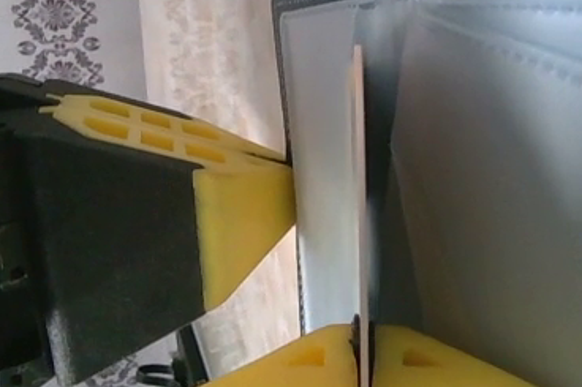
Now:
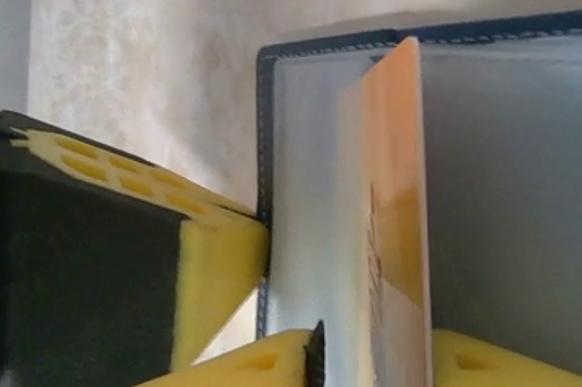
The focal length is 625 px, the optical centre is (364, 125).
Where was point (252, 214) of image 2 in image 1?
[280, 157]
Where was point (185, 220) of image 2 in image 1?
[198, 170]
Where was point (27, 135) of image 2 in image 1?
[61, 100]
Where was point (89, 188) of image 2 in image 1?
[98, 146]
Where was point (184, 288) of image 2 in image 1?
[201, 233]
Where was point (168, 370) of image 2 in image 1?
[198, 307]
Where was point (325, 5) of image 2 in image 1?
out of view
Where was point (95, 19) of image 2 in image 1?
out of view
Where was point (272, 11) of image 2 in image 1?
out of view
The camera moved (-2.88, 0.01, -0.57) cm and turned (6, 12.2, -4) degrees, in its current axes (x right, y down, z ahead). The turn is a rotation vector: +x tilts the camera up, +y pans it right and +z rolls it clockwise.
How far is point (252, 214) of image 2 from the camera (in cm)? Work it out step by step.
Same point in image 1: (280, 157)
Lens distortion: small
With the camera's turn undone = (280, 157) rotated by (-6, -12.2, 4) degrees = (132, 216)
Disparity in x = 132 − 252 = -120 px
Pixels from centre = 132 − 364 = -232 px
Depth = (focal length × move right − pixels from centre × move ahead) ÷ disparity = (625 × (-2.88) − (-232) × (-0.57)) ÷ (-120) = (-1800 − 132.24) ÷ (-120) = -1932.24 ÷ (-120) = 16.1 cm
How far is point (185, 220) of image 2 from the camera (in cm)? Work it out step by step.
Same point in image 1: (198, 170)
Lens distortion: small
With the camera's turn undone = (198, 170) rotated by (-6, -12.2, 4) degrees = (36, 226)
Disparity in x = 36 − 185 = -149 px
Pixels from centre = 36 − 364 = -328 px
Depth = (focal length × move right − pixels from centre × move ahead) ÷ disparity = (625 × (-2.88) − (-328) × (-0.57)) ÷ (-149) = (-1800 − 186.96) ÷ (-149) = -1986.96 ÷ (-149) = 13.3 cm
